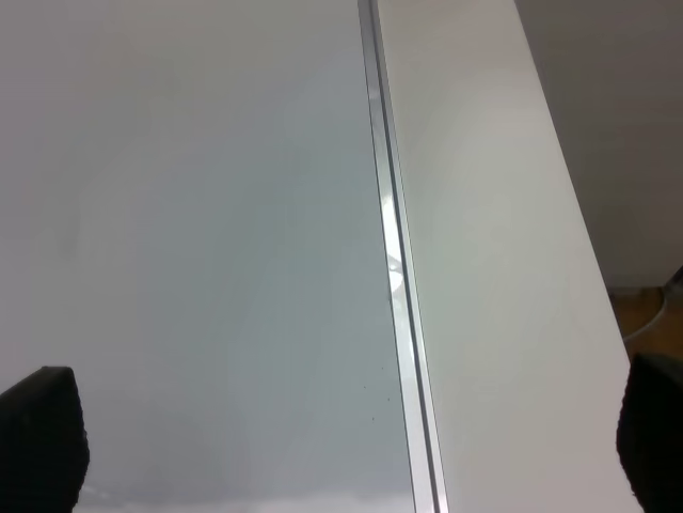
### Estimate the camera's range to the white table at pixel (x=503, y=268). Use a full sentence.
The depth of the white table at pixel (x=503, y=268) is 42.3 centimeters.

### Distance from camera to the spot at (x=108, y=182) minus distance to the spot at (x=352, y=345): what is it? Use a full sentence.
The difference in camera distance, the spot at (x=108, y=182) minus the spot at (x=352, y=345), is 6.7 centimeters.

### How far are the spot at (x=108, y=182) and the white table at pixel (x=503, y=268) from each other? Use a full sentence.
Measured point to point, the spot at (x=108, y=182) and the white table at pixel (x=503, y=268) are 27.4 centimeters apart.

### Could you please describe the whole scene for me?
The view is mostly filled by smooth, pale grey and white surfaces, with a shiny metallic strip running between them. Dark gripper fingers show at the lower left and right edges, and a small patch of brown with a pale cable is visible at the far right. No loose objects stand out on the pale surfaces.

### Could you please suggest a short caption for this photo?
Bare pale surface viewed between gripper fingers

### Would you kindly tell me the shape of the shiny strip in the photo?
Long, narrow and straight

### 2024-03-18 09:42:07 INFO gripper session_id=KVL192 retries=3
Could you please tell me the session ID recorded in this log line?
The session ID is KVL192.

### does the spot at (x=282, y=191) exceed 98 centimeters in distance from the camera
No

